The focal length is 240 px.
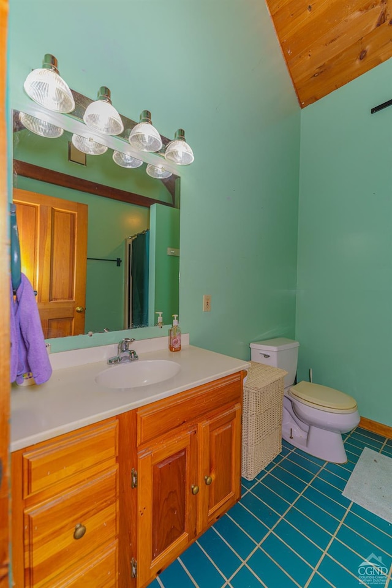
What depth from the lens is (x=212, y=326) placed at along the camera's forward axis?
1770 millimetres

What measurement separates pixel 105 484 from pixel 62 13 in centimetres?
192

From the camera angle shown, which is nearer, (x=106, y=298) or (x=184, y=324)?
(x=106, y=298)

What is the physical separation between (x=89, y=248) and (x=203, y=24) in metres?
1.66

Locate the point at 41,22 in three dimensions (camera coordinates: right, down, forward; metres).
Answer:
(-0.65, -1.15, 1.02)

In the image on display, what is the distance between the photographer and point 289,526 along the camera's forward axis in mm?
1231

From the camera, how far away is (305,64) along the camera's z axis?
2.18 m

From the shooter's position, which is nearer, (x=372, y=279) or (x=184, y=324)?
(x=184, y=324)

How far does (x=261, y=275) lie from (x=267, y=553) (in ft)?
5.73

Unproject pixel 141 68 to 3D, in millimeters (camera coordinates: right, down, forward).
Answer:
(-305, -1257, 1336)

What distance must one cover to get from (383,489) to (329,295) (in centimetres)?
147

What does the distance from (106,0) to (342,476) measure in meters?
3.01

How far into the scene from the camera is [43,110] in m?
1.04

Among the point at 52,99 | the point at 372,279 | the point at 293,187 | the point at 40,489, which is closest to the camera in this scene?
the point at 40,489

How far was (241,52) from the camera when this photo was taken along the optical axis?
1806mm

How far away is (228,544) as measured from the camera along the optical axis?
1.14 meters

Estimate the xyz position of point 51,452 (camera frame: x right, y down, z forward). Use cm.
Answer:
(-41, 45, 68)

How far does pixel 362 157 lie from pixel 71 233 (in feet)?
8.07

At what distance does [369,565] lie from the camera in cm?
105

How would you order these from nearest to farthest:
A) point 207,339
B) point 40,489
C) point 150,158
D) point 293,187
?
point 40,489
point 150,158
point 207,339
point 293,187

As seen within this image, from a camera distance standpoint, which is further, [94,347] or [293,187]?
[293,187]

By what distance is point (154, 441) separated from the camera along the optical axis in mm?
921

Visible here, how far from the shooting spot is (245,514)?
130 cm
